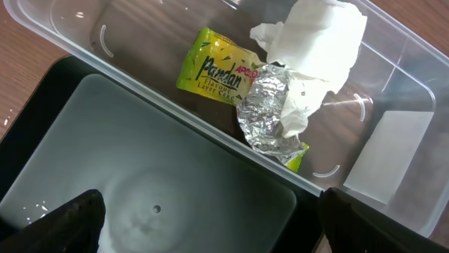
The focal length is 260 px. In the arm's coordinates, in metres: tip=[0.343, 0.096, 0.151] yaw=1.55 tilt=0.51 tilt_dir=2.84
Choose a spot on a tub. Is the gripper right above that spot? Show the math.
Tub: at (117, 17)
Going straight down, the gripper lands at: (187, 152)
Gap right in the image ≈ -0.068 m
Gap up in the image ≈ 0.128 m
Image right, in the arm's axes = (cos(yaw), sin(yaw)) = (cos(1.55), sin(1.55)) = (0.021, 1.000)
Image up, in the arm's axes = (-sin(yaw), cos(yaw)) = (-1.000, 0.021)
Move = gap right × image right + gap up × image up = -0.068 × (0.021, 1.000) + 0.128 × (-1.000, 0.021) = (-0.129, -0.065) m
Goal = tip + move = (0.343, 0.096) + (-0.129, -0.065) = (0.214, 0.031) m
Distance to move = √((-0.129)² + (-0.065)²) = 0.144 m
Lined up (within 0.02 m)? 0.144 ≥ 0.02, so no
